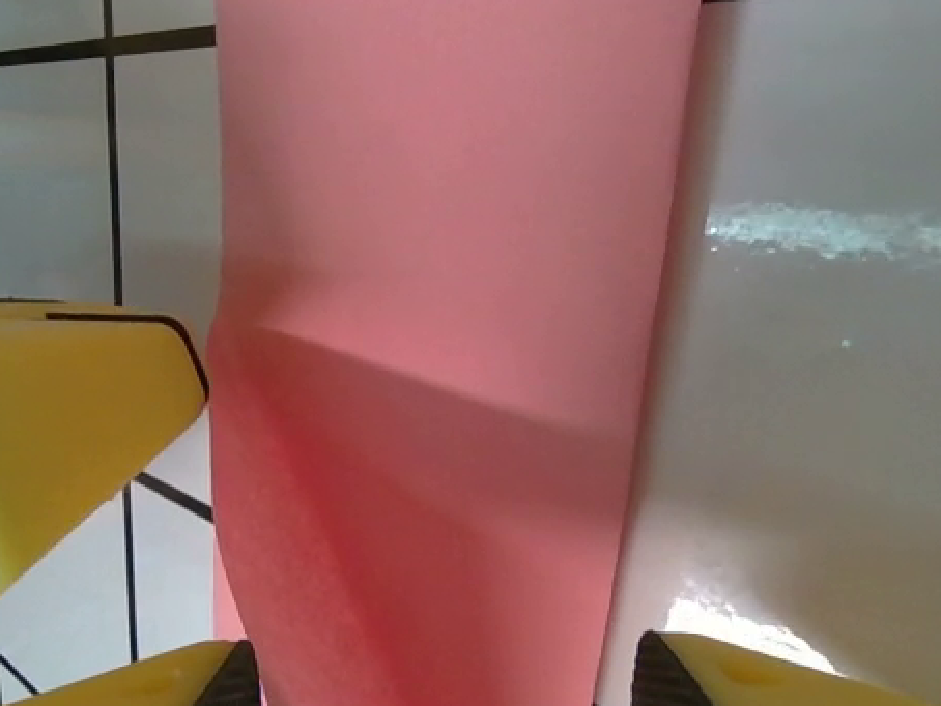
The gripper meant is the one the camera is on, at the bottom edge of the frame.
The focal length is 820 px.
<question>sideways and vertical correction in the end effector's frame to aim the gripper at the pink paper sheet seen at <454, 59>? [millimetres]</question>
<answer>2 mm right / 61 mm up.</answer>
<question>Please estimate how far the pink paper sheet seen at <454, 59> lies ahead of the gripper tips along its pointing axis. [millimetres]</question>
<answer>Roughly 60 mm.</answer>
